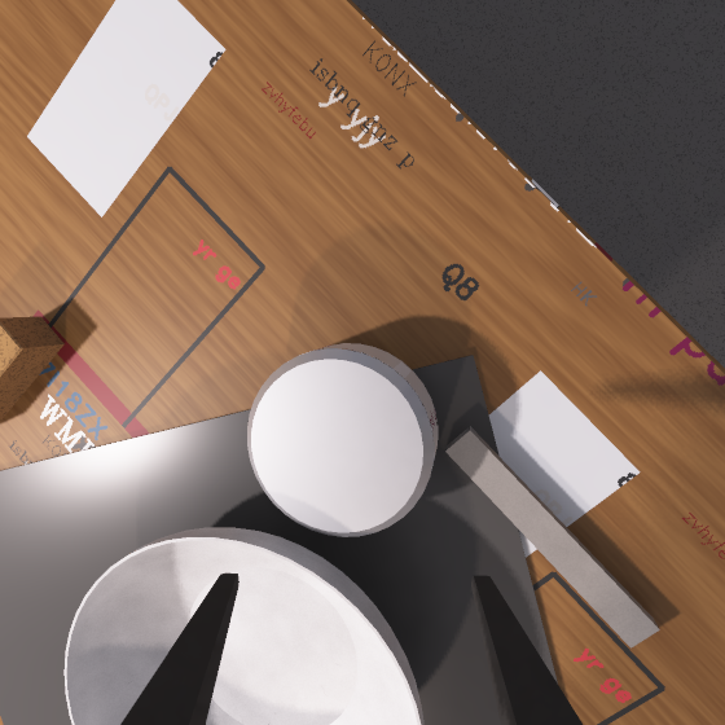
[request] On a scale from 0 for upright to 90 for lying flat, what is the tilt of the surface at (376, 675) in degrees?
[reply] 60
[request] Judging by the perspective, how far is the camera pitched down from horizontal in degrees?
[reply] 75
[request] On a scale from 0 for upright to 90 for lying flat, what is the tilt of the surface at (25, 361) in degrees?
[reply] 0
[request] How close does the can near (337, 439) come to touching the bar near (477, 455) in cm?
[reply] 0.4
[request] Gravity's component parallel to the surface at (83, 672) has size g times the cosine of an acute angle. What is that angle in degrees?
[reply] 12
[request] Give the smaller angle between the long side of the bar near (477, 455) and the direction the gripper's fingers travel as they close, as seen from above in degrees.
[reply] 45
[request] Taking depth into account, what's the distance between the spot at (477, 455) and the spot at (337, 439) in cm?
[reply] 6.6
